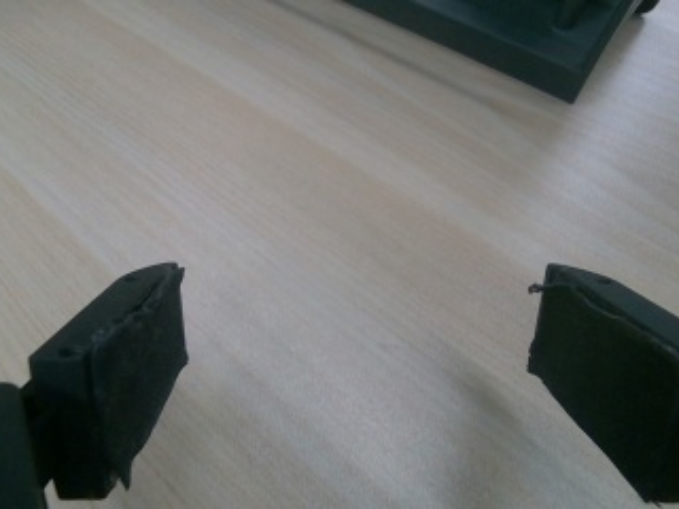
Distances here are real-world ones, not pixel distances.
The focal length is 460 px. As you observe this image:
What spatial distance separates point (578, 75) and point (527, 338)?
111mm

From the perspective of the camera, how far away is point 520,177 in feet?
0.53

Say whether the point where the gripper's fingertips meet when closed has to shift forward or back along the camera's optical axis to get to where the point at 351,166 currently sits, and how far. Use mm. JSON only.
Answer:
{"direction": "forward", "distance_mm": 47}

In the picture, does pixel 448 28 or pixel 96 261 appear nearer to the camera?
pixel 96 261

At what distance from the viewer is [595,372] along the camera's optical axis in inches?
3.16

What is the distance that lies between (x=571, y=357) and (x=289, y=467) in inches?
2.53

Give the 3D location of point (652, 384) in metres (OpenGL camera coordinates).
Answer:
(0.045, -0.019, -0.069)

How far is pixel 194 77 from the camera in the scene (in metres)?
0.18

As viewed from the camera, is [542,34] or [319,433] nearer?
[319,433]

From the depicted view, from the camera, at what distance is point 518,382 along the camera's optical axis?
0.394 ft

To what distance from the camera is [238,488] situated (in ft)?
0.33

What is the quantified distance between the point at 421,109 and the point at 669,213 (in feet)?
0.30

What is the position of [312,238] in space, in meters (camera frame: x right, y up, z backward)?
(-0.008, 0.005, -0.141)

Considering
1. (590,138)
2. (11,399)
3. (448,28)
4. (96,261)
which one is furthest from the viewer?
(448,28)

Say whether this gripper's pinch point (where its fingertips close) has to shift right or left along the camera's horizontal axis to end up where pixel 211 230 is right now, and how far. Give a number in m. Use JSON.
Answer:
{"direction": "left", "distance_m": 0.042}

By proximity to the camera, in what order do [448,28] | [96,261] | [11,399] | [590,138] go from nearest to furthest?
[11,399] < [96,261] < [590,138] < [448,28]

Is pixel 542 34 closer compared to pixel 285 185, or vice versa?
pixel 285 185

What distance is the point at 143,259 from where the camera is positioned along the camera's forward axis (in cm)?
13.3

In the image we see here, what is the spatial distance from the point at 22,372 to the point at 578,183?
0.18 metres

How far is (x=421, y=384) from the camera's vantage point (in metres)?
0.12

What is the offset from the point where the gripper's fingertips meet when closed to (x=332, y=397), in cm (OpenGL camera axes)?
(-0.5, -2.9, -0.2)

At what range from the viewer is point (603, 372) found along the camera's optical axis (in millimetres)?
78

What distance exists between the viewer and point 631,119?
183 mm

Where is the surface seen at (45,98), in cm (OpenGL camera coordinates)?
(-11.3, 6.0, -17.1)

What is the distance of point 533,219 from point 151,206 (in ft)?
0.40

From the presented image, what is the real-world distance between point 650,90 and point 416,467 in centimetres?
18.2

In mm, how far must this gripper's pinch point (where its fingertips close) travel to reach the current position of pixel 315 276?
23
